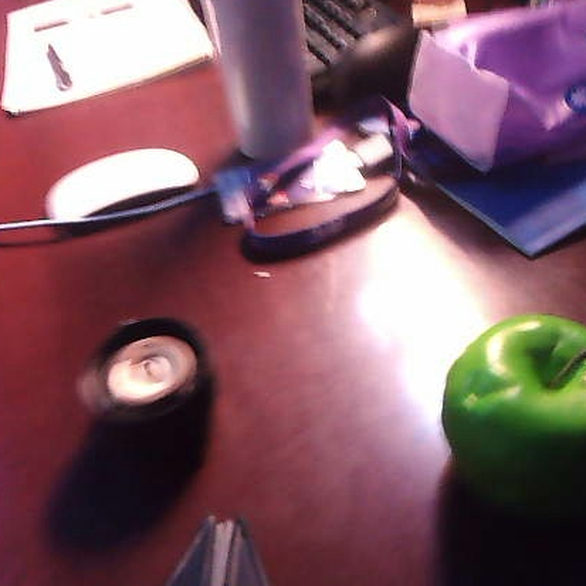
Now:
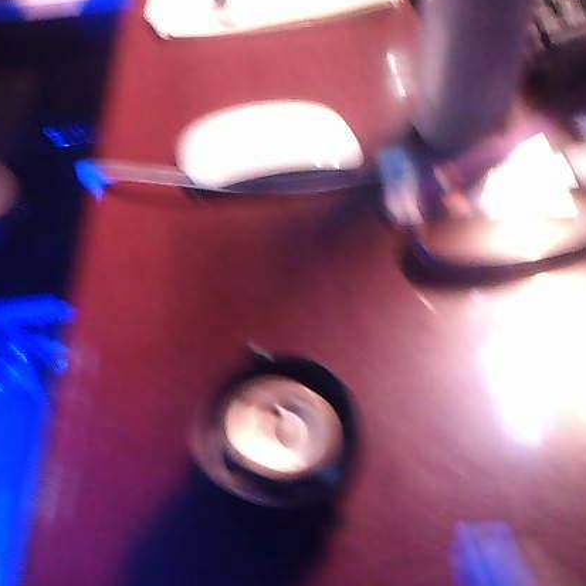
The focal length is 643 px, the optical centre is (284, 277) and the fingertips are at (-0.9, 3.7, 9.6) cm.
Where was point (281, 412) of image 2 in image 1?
[148, 358]
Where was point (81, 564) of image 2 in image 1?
[13, 513]
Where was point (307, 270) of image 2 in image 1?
[165, 268]
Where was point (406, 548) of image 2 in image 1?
[263, 442]
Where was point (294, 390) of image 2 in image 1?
[156, 341]
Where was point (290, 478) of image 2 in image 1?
[160, 400]
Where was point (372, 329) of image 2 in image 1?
[223, 301]
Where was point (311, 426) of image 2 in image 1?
[172, 360]
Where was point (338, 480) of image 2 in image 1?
[196, 391]
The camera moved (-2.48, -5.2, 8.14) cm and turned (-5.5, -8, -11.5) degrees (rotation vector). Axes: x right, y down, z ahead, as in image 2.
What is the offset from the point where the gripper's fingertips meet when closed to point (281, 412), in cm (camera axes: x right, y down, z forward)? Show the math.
Same point in image 1: (148, 358)
Lens distortion: small
Corrected for the turn = (148, 358) rotated by (5.5, 8, 11.5) degrees = (233, 276)
Disparity in y = 276 - 412 = -136 px
Pixels from centre = 276 - 277 = -1 px
Depth = (focal length * move down - pixels from centre * move ahead) / disparity = (643 * (-5.2) - (-1) * 8.14) / (-136) = (-3343.6 - (-8.14)) / (-136) = -3335.46 / (-136) = 24.5 cm
Right of the camera = (x - centre x) * depth / focal length = (281 - 284) * 24.5 / 643 = -0.1 cm
Down from the camera = (y - centre y) * depth / focal length = (412 - 277) * 24.5 / 643 = 5.1 cm
Offset = (right, down, depth) - fingertips = (-0.1, 5.1, 24.5) - (-0.9, 3.7, 9.6) = (0.8, 1.4, 14.9) cm
Between the fingers? no
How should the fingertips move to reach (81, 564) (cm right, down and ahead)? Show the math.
Same point in image 1: (13, 513)
Lens distortion: small
Corrected for the turn = (13, 513) rotated by (5.5, 8, 11.5) degrees = (86, 391)
Disparity in y = 391 - 564 = -173 px
Pixels from centre = 391 - 277 = 114 px
Depth = (focal length * move down - pixels from centre * move ahead) / disparity = (643 * (-5.2) - 114 * 8.14) / (-173) = (-3343.6 - 927.96) / (-173) = -4271.56 / (-173) = 24.7 cm
Right of the camera: about -7.7 cm
Down from the camera: about 10.9 cm
Offset = (right, down, depth) - fingertips = (-7.7, 10.9, 24.7) - (-0.9, 3.7, 9.6) = (-6.8, 7.2, 15.1) cm
Between the fingers? no
